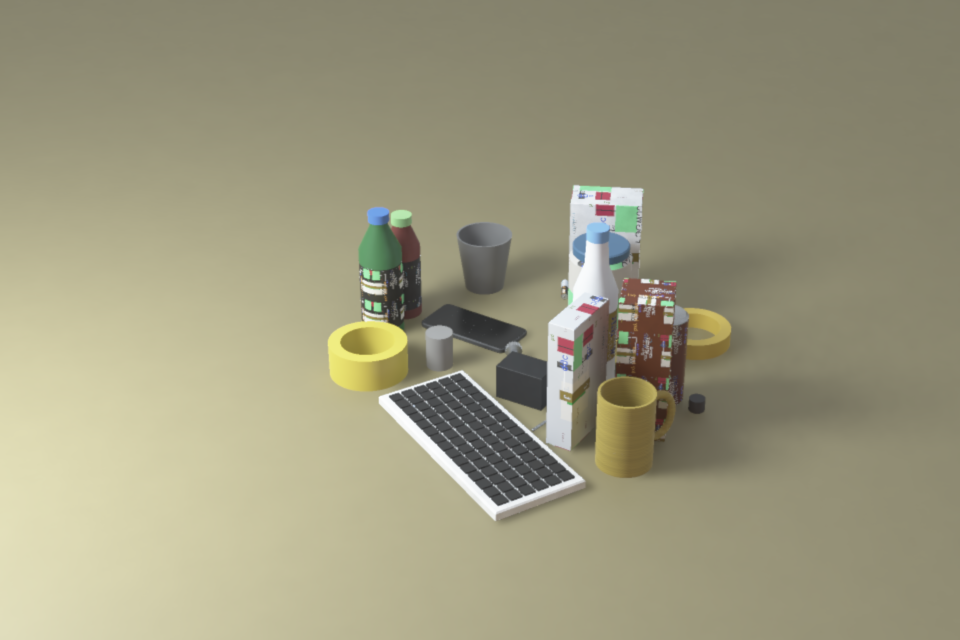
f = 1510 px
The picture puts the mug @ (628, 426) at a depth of 184 centimetres.
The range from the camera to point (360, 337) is 212 centimetres.
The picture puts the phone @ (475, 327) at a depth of 219 centimetres.
